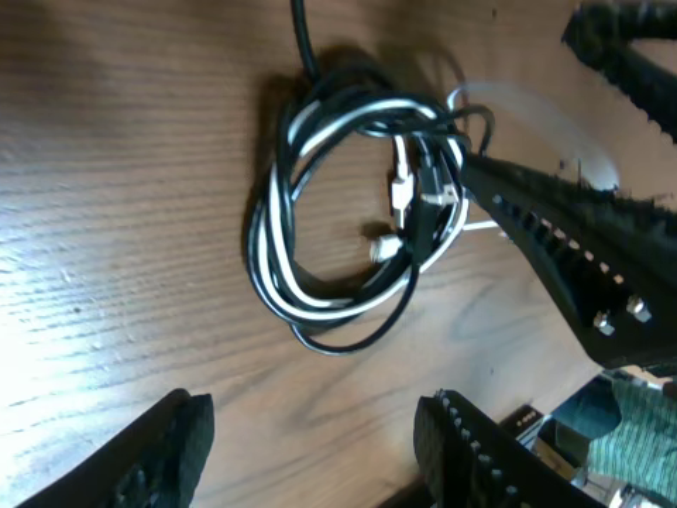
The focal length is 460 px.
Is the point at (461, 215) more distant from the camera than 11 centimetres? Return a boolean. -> true
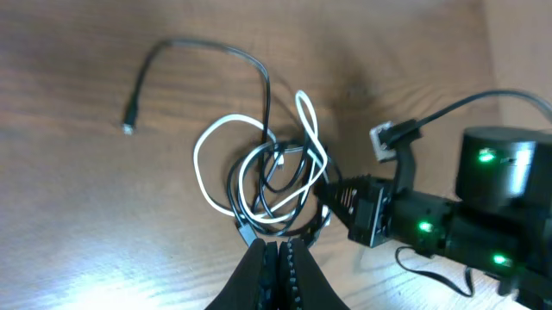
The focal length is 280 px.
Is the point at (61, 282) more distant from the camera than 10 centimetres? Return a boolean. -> true
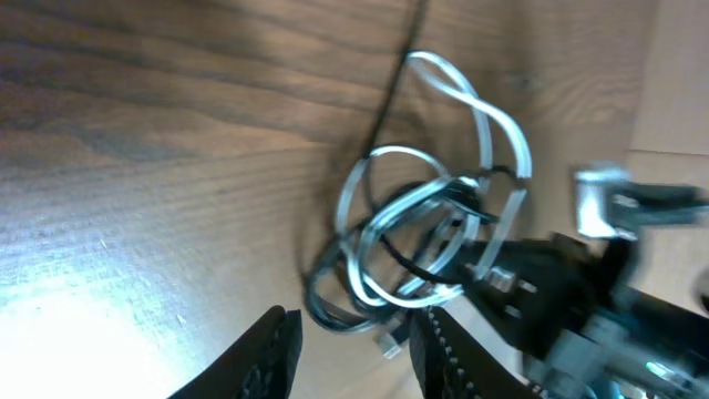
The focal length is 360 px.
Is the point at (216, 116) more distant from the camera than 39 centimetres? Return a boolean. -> false
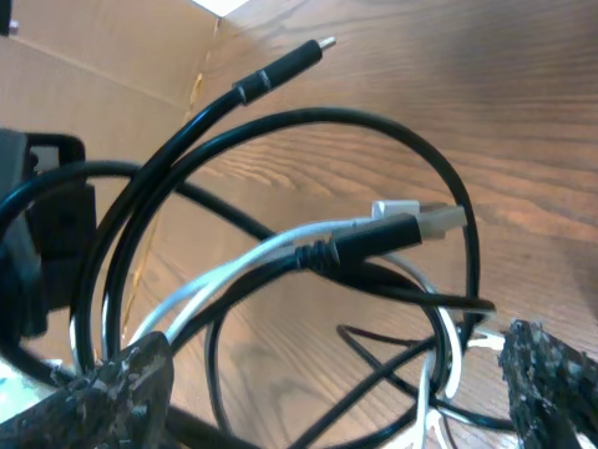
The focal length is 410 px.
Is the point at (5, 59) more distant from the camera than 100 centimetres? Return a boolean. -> false
